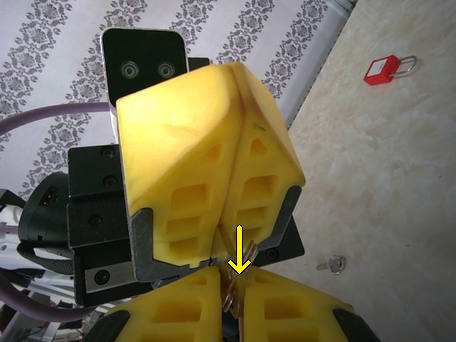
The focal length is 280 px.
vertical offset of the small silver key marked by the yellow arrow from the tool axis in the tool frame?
Up by 1.5 centimetres
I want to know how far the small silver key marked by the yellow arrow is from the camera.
7.7 centimetres
